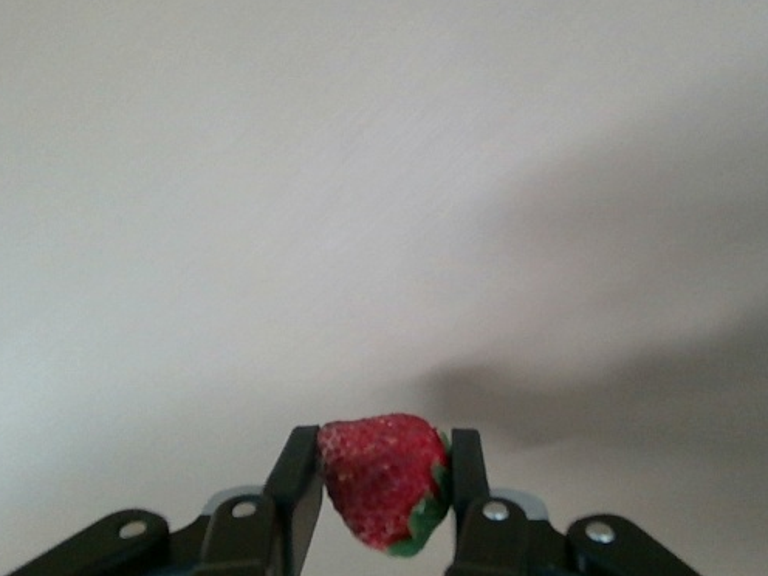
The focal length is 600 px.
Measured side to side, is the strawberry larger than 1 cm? Yes
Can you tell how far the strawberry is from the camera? Roughly 12.7 cm
